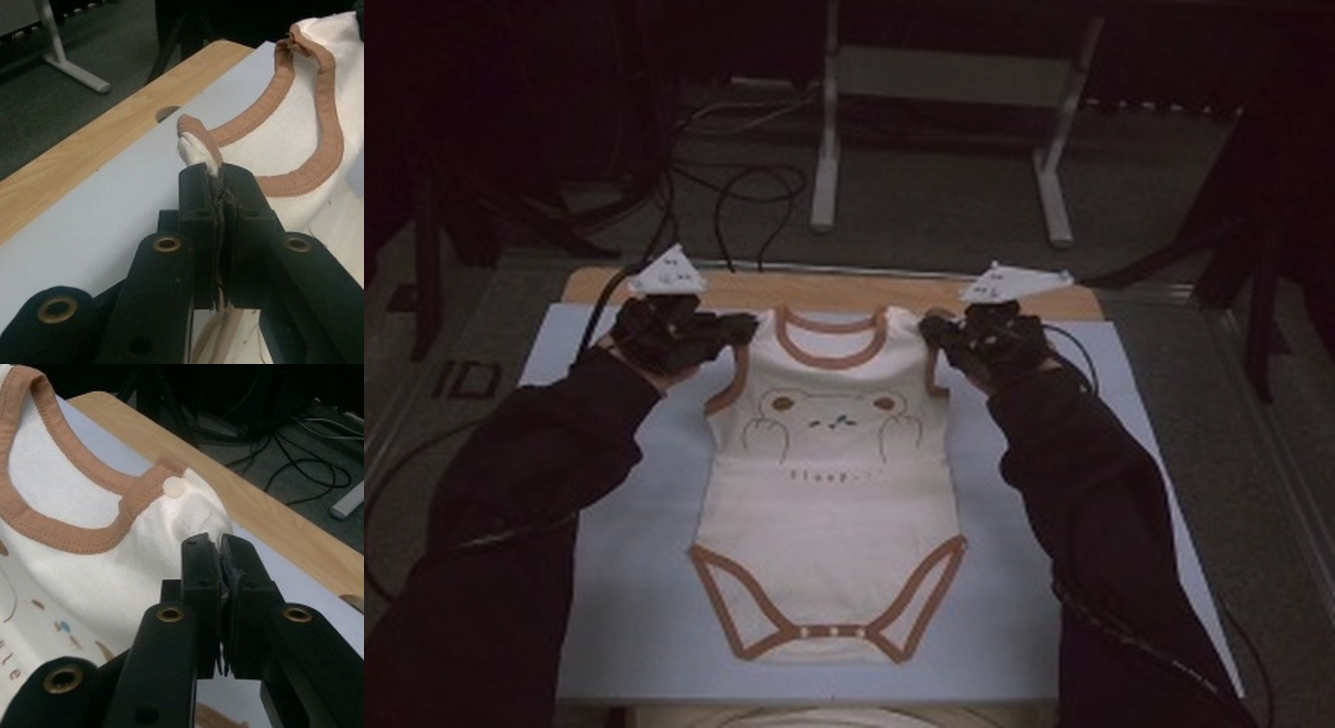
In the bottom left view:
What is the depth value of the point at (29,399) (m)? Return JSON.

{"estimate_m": 0.171}

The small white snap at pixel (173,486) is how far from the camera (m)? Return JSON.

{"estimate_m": 0.109}

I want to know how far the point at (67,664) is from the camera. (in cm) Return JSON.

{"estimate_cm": 5.9}

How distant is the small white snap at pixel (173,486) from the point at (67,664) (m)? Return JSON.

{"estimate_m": 0.067}

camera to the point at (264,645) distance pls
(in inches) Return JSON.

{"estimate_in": 3.0}

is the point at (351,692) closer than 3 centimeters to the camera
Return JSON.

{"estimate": false}

